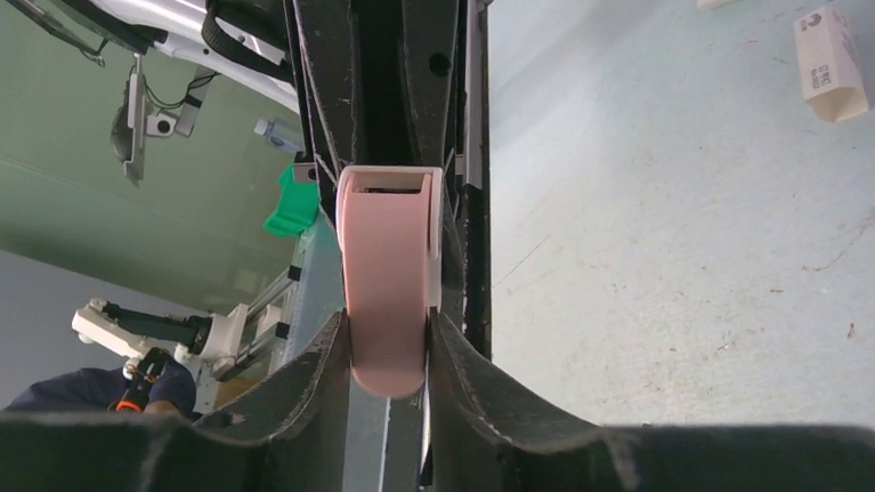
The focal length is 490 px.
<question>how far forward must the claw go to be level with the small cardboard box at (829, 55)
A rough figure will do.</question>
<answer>0.16m</answer>
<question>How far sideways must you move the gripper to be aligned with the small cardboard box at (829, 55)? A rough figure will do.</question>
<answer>Right: 0.22m</answer>
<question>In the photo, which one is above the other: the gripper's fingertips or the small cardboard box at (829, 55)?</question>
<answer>The small cardboard box at (829, 55)</answer>
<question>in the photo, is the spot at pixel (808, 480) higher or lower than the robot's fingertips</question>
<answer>Lower</answer>
